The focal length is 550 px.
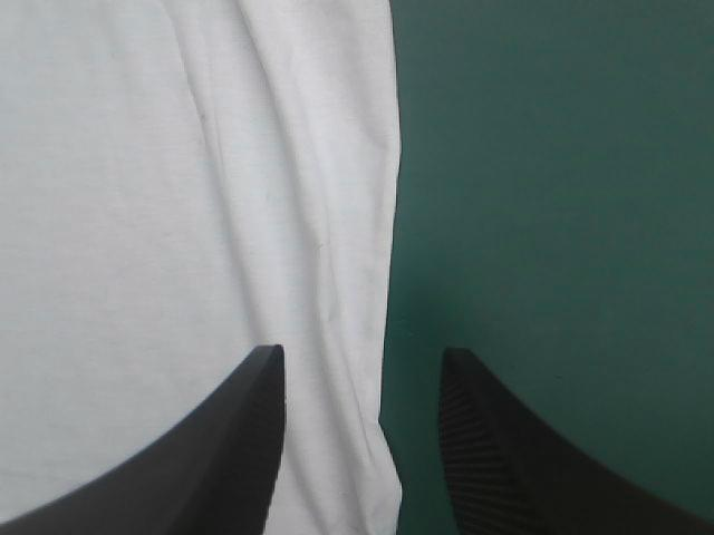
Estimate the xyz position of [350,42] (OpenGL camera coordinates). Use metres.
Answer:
(-0.003, 0.116, -0.324)

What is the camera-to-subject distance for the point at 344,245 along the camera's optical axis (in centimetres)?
31.4

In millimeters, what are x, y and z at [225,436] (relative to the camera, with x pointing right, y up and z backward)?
(-19, -29, -82)

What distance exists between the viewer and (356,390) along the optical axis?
0.983 feet

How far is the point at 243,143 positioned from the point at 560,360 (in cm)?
21.7

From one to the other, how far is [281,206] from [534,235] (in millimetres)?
145

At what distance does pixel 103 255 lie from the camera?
32.8 cm

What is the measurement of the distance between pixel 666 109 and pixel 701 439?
0.178 m

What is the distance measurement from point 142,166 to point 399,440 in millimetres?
219

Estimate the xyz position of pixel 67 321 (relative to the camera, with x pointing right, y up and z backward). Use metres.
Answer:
(-0.169, -0.047, -0.326)

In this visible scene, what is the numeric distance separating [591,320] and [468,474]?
0.232 meters

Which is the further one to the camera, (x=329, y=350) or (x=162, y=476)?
(x=329, y=350)

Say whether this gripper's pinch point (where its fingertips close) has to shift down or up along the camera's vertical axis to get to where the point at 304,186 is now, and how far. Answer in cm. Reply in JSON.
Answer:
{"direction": "up", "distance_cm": 6.4}

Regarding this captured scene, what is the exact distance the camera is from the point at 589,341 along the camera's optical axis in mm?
301

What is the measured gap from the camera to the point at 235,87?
12.94 inches

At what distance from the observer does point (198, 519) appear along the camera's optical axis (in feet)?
0.203

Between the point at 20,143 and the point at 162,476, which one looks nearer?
the point at 162,476

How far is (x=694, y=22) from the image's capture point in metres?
0.309

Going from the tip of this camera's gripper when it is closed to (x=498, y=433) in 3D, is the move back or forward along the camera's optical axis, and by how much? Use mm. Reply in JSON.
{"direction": "back", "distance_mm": 38}

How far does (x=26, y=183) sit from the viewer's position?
1.103 feet

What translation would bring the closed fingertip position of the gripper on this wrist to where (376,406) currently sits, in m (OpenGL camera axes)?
(0.010, -0.058, -0.180)

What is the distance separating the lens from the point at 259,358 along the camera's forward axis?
0.363 feet

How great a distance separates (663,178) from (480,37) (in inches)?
5.07

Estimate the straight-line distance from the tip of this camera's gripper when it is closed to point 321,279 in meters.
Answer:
0.191
